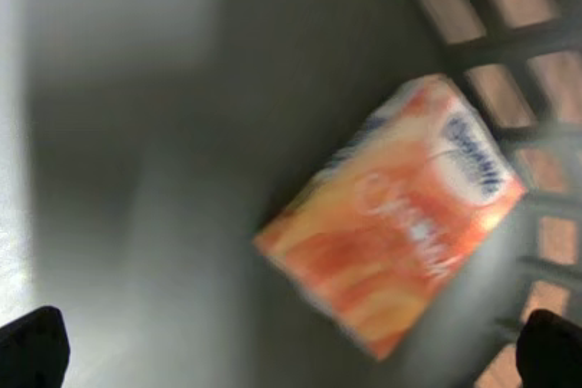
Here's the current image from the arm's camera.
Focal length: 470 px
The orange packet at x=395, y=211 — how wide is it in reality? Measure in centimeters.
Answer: 5.2
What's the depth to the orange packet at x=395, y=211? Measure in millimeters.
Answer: 138
